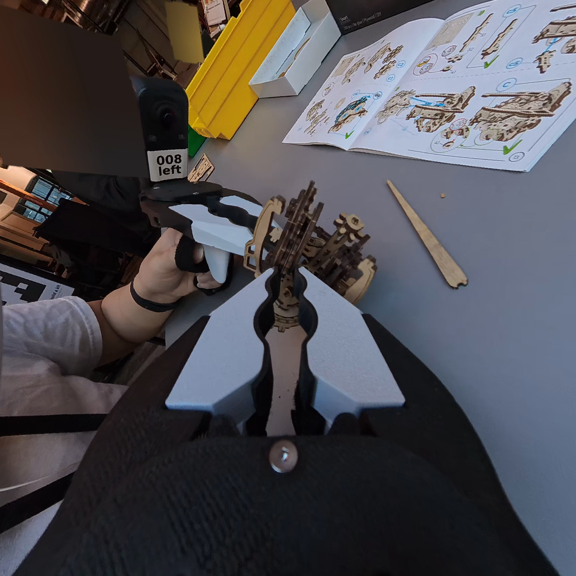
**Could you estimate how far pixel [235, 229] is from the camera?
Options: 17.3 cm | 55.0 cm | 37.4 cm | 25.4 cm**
17.3 cm

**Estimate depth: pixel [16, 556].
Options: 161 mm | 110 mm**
161 mm

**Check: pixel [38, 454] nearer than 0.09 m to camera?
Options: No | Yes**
No

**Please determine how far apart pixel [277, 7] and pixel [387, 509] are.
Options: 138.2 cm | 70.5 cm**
70.5 cm

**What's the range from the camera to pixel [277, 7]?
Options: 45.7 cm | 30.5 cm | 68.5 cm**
45.7 cm

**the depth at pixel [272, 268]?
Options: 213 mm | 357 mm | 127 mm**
127 mm

